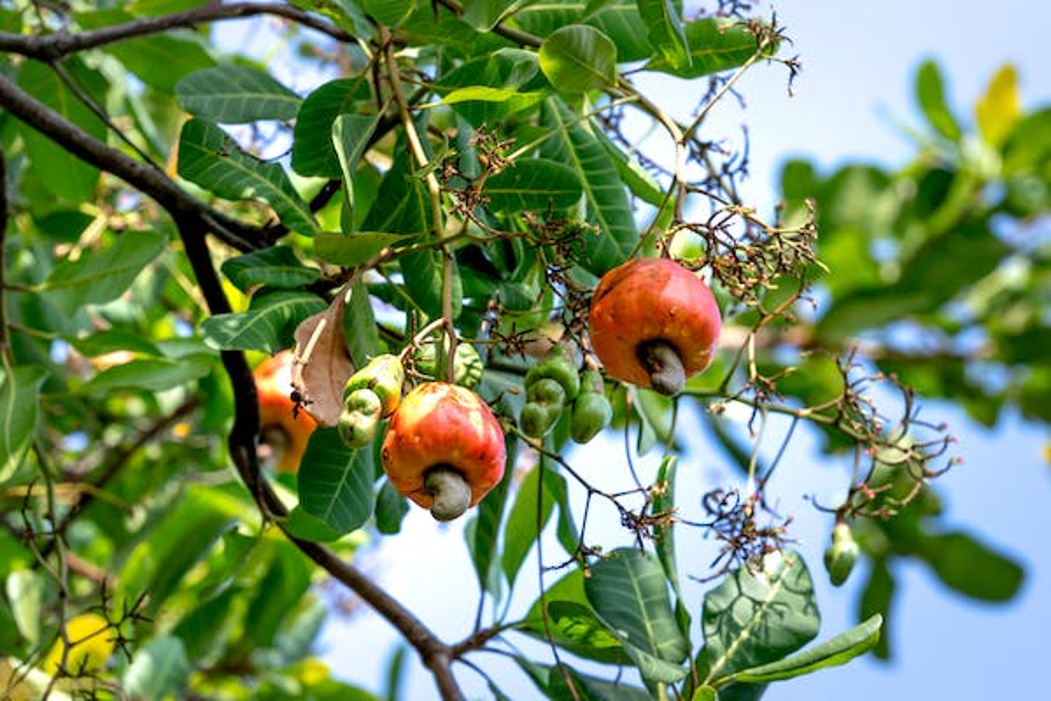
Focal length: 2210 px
[request] For my depth test, please say which of the ripening cashew fruit at (654, 323) and the green leaf at (594, 188) is the farther object.
[reply] the green leaf
[request] the point at (780, 591) or the dried brown leaf at (323, 363) nearer to camera
[reply] the dried brown leaf at (323, 363)
[request] How far back from the lens is the point at (153, 70)? (in centimetres)
[reply] 144.7 cm
